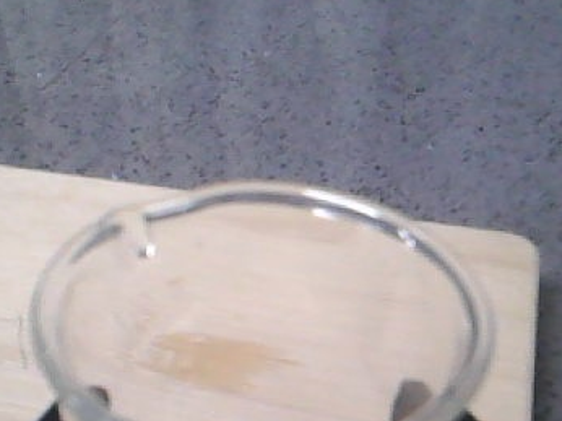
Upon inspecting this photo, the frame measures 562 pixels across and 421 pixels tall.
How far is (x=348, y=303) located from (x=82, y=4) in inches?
12.50

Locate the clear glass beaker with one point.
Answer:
(263, 340)

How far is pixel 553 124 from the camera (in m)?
0.31

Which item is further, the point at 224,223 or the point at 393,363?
the point at 224,223

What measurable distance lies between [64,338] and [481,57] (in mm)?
263

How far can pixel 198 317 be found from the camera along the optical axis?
172mm

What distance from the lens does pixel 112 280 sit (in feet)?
0.60

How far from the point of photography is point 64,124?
330 millimetres

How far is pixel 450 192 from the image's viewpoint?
0.28m

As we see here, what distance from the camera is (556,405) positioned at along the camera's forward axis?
0.652ft

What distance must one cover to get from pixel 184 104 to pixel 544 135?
14.5cm

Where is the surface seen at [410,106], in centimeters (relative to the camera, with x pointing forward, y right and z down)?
(32.8, 5.3, -4.3)

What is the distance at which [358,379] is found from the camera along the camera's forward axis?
0.16m

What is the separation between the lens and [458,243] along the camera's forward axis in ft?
0.74

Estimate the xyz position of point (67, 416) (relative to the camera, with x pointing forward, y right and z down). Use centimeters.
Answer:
(10.1, -2.7, 2.6)

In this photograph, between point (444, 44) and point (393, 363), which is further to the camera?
point (444, 44)

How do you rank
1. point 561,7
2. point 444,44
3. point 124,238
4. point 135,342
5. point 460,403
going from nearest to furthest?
1. point 460,403
2. point 135,342
3. point 124,238
4. point 444,44
5. point 561,7

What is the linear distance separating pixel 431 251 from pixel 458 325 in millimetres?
31
